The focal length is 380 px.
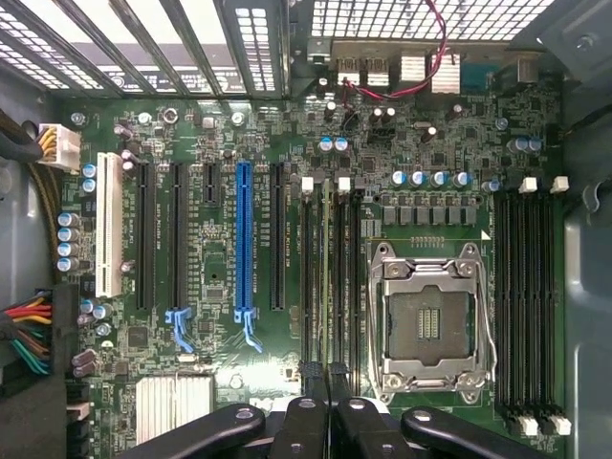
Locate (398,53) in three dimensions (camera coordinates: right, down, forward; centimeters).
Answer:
(5.4, -10.6, 21.9)

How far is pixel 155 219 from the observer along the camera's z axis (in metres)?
0.237

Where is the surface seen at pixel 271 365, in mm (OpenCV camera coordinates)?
(-22, 84, 238)

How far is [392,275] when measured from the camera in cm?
23.7

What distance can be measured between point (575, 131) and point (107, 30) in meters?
0.268

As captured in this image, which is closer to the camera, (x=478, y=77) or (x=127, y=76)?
(x=127, y=76)

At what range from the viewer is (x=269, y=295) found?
0.239 m

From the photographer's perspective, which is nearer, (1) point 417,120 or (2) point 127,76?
(2) point 127,76

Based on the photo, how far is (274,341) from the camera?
0.239 meters

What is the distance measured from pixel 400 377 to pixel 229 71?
20.8cm

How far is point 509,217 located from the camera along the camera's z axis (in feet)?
0.799

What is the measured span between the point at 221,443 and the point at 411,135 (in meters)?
0.216

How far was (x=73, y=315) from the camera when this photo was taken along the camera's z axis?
0.226 m

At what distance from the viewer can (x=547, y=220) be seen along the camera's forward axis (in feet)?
0.797

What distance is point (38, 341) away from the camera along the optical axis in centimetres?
20.8

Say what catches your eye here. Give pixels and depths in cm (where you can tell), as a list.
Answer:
- ram [325,277]
- open CPU socket [427,320]: 24.0 cm

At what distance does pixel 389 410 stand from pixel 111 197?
0.216 m

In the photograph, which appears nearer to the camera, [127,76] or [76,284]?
[127,76]
